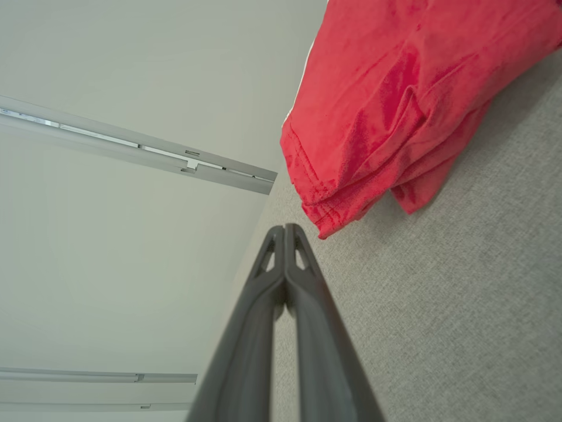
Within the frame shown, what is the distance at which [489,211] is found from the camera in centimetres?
14.9

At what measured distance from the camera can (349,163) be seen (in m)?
0.161

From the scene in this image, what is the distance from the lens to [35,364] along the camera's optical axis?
3.465ft

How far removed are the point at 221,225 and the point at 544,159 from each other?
788 millimetres

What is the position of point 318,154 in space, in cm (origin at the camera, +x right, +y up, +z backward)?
(2.5, 3.8, -19.6)

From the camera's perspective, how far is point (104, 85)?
61.3cm

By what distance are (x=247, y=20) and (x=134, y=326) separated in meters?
1.034

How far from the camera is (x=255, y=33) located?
0.609 metres

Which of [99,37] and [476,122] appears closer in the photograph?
[476,122]

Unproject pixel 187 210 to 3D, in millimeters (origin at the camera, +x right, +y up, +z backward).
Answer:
(-266, 0, -810)

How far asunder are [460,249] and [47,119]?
2.663 ft

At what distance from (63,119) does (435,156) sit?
30.28 inches

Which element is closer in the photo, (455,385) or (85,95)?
(455,385)

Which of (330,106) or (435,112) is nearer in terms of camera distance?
(435,112)

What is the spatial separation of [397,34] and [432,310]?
0.517 ft

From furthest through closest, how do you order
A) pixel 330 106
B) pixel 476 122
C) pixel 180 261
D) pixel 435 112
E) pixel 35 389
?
pixel 35 389, pixel 180 261, pixel 330 106, pixel 476 122, pixel 435 112

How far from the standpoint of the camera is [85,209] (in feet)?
2.473

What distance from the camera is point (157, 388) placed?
121.0 centimetres

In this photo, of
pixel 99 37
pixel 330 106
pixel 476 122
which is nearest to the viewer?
pixel 476 122

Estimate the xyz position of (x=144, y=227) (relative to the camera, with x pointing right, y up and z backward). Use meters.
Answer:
(-0.390, -0.048, -0.817)

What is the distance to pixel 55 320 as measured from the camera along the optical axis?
3.111 feet

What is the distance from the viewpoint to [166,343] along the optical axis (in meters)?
1.115

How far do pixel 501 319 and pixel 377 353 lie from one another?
8.3cm
